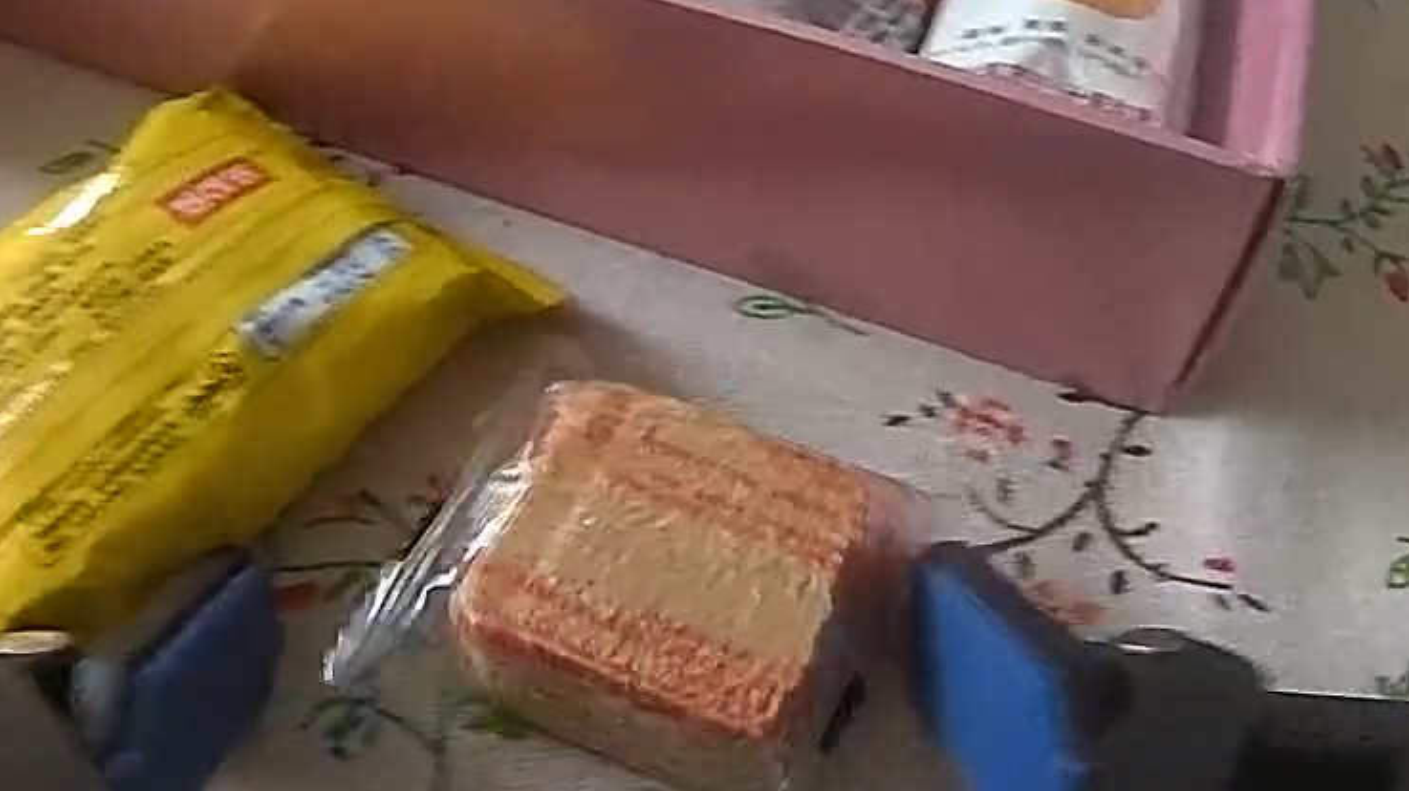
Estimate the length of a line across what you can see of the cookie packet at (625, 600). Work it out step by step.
Physical span ≈ 3.9 cm
Endpoints: (581, 745), (686, 400)
Span in the image = √((686 - 581)² + (745 - 400)²) = 361 px
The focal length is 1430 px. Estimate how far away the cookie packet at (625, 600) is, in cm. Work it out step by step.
Distance from the camera = focal length × physical span / span in the image = 1430 × 3.9 / 361 = 15.4 cm
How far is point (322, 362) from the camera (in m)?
0.164
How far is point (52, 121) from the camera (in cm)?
21.5
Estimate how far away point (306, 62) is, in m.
0.200
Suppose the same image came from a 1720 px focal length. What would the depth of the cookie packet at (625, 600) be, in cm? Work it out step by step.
Distance from the camera = focal length × physical span / span in the image = 1720 × 3.9 / 361 = 18.6 cm
